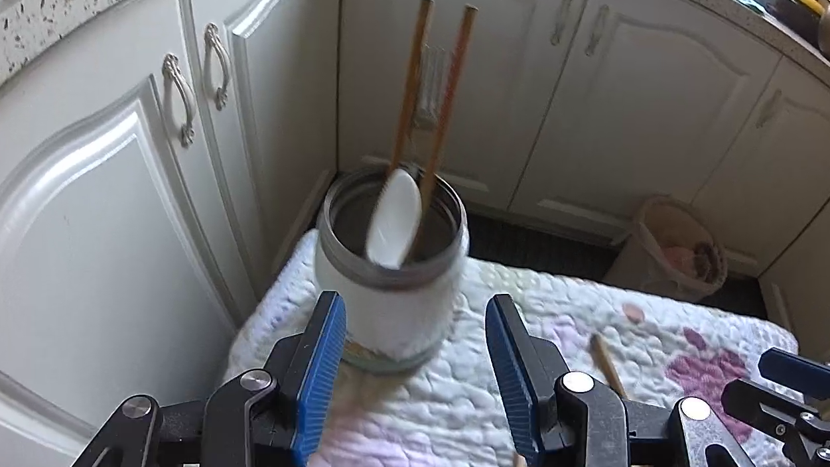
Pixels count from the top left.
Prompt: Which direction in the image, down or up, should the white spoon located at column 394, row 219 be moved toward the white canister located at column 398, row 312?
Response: down

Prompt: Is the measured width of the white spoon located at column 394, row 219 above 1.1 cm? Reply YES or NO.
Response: YES

